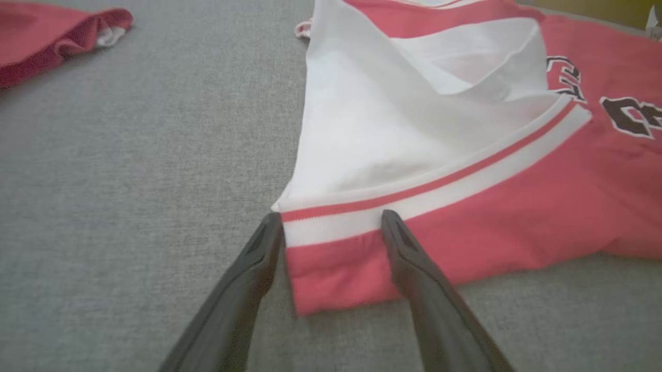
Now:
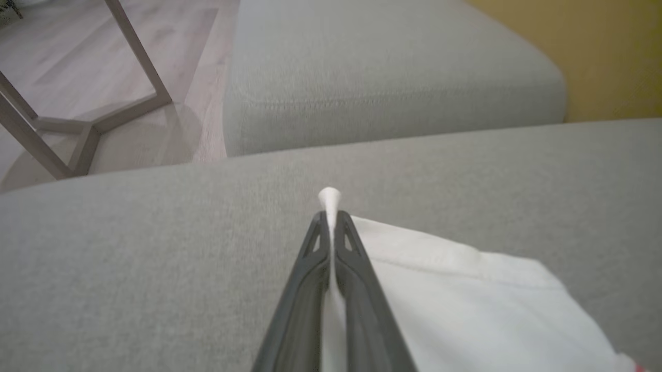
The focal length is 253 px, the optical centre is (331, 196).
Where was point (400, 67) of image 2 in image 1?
out of view
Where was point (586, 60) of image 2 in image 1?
out of view
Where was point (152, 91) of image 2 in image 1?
out of view
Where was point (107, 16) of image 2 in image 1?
out of view
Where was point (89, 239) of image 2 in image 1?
out of view
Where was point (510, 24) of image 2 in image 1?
out of view
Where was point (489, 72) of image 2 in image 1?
out of view
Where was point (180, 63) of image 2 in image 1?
out of view
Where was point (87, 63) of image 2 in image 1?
out of view
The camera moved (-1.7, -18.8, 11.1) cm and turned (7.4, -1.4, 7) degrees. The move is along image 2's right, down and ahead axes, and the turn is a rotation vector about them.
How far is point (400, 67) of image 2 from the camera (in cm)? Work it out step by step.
Same point in image 1: out of view, so can't triangulate
Depth ≈ 35.1 cm
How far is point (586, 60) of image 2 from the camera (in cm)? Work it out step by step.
Same point in image 1: out of view, so can't triangulate
Depth ≈ 40.2 cm
